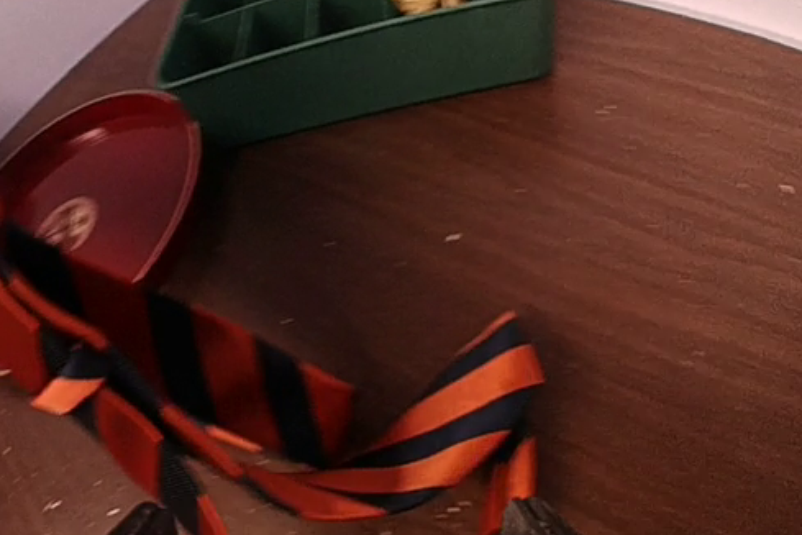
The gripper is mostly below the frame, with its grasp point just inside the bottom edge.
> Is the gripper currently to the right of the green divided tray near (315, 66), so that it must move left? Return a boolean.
True
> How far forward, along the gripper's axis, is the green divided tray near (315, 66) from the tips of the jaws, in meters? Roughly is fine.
About 0.32 meters
